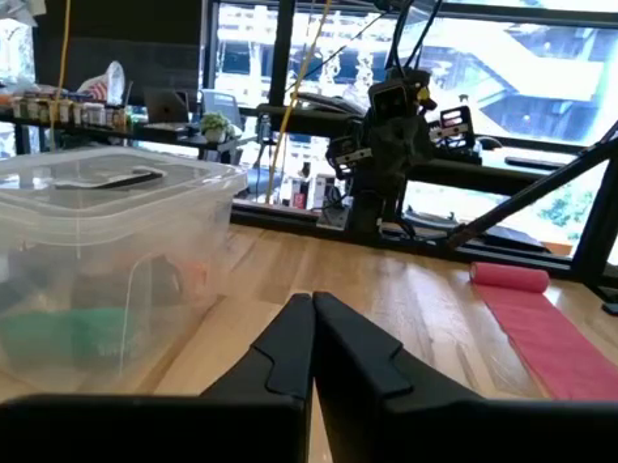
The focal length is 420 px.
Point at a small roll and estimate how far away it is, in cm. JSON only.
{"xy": [518, 279], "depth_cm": 64.9}
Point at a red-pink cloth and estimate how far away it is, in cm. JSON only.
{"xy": [579, 374], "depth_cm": 44.4}
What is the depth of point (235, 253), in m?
0.684
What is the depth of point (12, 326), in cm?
34.3
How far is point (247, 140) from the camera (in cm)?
257.8
